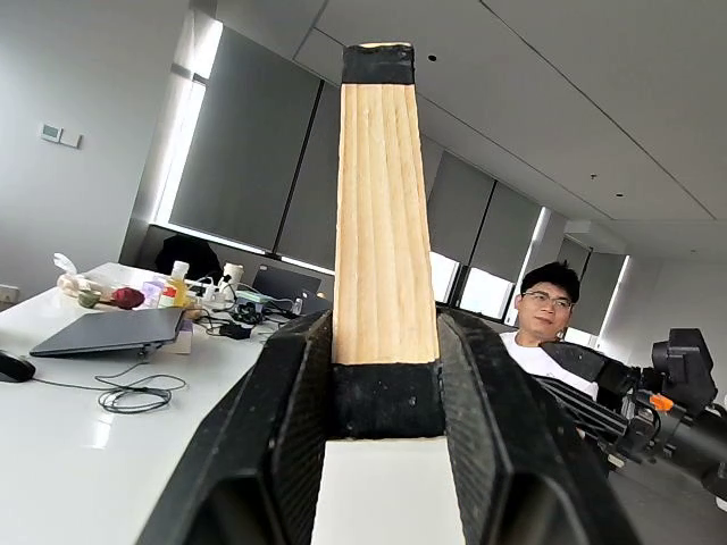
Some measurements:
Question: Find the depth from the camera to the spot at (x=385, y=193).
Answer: 11.5 cm

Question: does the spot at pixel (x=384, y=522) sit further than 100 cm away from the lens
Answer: no

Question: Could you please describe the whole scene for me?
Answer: A black gripper holds an upright piece of light wood with black ends in the middle of the view. On the left is a white table with a closed laptop, a mouse, cables, a bottle and other small items. On the right, a man wearing glasses sits near some black equipment, with grey blinds covering much of the windows behind.

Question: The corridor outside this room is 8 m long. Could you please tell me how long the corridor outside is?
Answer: The corridor outside is 8 m long.

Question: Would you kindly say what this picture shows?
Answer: It shows a black gripper holding a pale wooden block with black bands at its ends, in a room with a white table and a man in glasses in the background.

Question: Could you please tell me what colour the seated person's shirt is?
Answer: The shirt is white.

